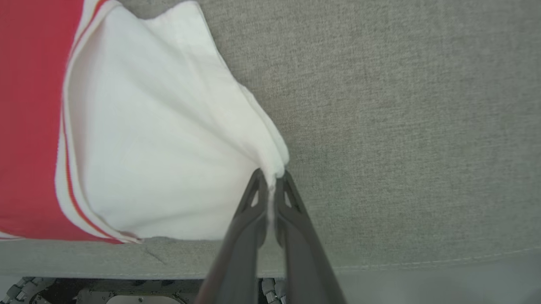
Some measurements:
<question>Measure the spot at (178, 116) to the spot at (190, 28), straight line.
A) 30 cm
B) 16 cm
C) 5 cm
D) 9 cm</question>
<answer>C)</answer>
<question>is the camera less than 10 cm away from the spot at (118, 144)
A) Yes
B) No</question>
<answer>B)</answer>
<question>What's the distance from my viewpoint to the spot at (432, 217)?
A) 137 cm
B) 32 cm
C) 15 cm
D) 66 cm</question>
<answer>C)</answer>
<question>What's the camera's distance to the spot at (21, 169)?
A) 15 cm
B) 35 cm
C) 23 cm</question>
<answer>A)</answer>
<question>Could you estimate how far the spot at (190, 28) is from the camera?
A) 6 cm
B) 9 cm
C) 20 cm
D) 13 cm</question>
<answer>D)</answer>
